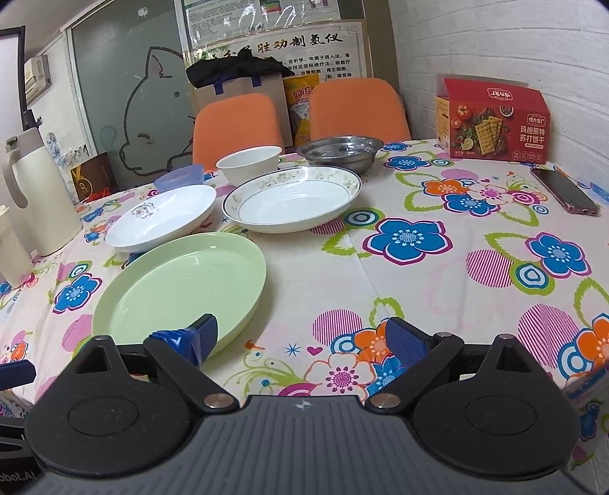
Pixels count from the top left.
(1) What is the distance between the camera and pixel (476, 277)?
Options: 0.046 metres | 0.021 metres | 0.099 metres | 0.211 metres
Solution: 0.211 metres
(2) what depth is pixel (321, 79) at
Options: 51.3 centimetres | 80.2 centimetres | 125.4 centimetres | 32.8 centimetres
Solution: 125.4 centimetres
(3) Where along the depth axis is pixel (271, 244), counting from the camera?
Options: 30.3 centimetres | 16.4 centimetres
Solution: 30.3 centimetres
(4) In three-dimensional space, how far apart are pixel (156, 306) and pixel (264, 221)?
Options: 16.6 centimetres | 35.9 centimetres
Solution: 16.6 centimetres
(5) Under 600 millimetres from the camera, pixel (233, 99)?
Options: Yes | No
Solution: No
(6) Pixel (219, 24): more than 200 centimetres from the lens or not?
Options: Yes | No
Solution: No
